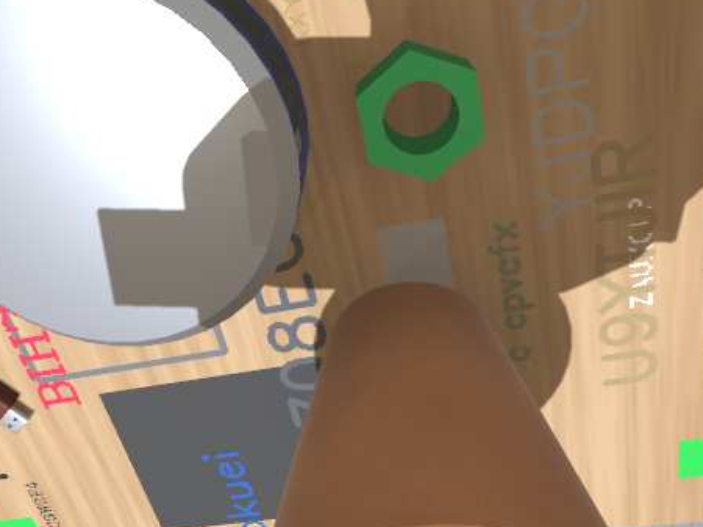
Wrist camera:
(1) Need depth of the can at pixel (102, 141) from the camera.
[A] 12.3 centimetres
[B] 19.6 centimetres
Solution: [A] 12.3 centimetres
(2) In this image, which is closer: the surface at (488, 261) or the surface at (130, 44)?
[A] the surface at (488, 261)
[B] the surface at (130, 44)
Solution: [B] the surface at (130, 44)
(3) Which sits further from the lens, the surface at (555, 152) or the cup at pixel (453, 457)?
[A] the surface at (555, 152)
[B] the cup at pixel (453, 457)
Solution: [A] the surface at (555, 152)
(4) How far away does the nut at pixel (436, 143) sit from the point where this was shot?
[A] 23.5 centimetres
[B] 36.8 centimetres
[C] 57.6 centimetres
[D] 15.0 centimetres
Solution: [D] 15.0 centimetres
